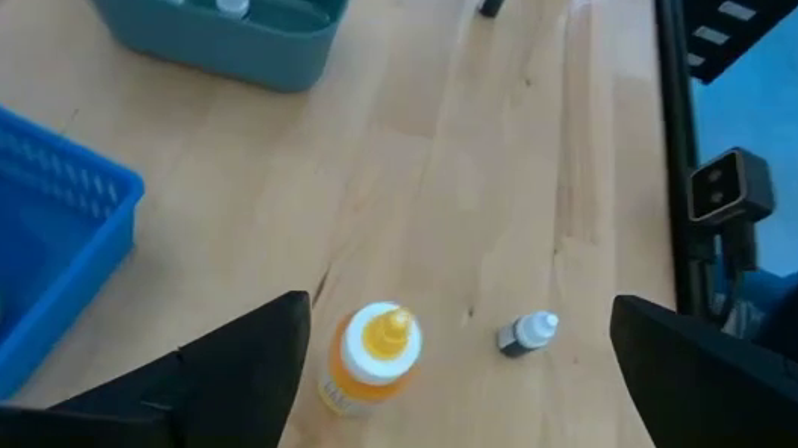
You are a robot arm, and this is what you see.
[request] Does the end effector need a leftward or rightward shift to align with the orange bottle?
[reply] left
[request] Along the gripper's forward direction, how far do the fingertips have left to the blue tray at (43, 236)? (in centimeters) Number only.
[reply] 13.3
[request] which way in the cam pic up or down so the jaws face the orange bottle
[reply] down
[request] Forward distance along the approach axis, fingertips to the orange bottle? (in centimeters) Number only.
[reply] 4.8
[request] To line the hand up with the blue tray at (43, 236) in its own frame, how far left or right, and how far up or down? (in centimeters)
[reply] 19.9 left, then 3.3 down
